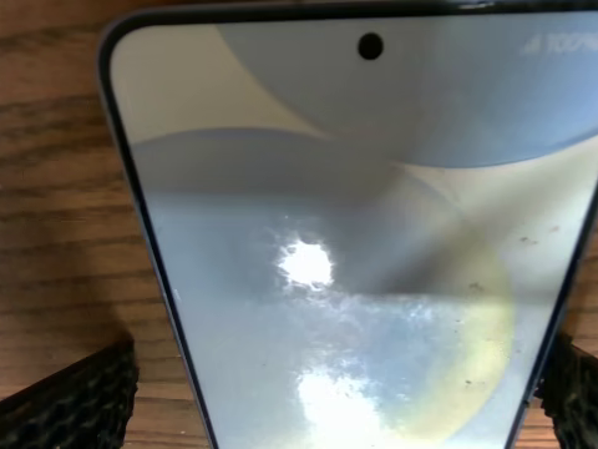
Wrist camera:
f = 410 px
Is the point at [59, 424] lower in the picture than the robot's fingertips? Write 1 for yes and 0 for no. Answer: 1
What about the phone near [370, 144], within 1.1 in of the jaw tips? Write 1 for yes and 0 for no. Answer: 0
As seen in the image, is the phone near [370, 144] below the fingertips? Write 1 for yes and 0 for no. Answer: 0
